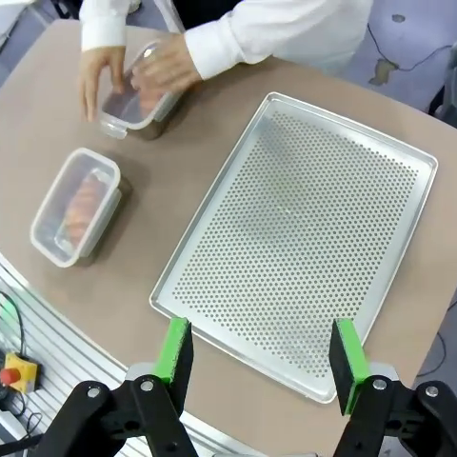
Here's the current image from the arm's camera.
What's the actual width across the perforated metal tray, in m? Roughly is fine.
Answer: The width of the perforated metal tray is 0.31 m.
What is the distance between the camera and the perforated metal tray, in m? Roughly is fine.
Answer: The perforated metal tray sits 0.50 m from the camera.
